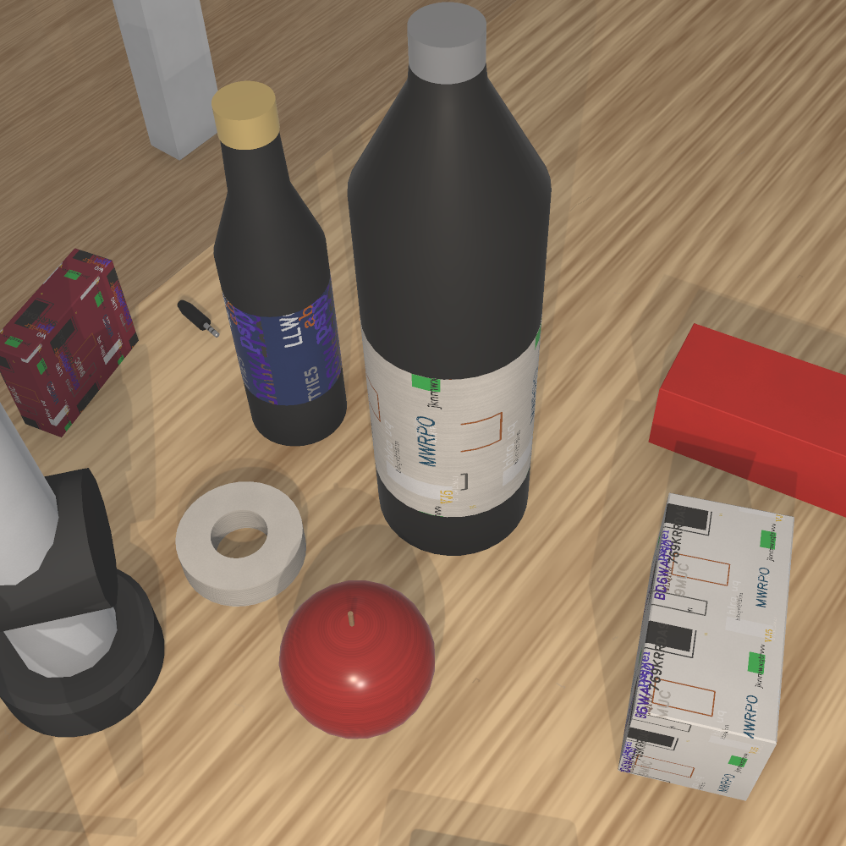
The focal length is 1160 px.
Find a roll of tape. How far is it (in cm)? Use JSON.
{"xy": [254, 568], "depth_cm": 63.1}
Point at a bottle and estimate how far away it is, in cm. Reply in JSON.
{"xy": [450, 292], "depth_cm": 48.7}
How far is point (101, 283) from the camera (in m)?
0.70
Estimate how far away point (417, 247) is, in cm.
47.2
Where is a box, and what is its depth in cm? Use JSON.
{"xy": [711, 648], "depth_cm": 53.6}
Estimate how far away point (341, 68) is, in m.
2.35
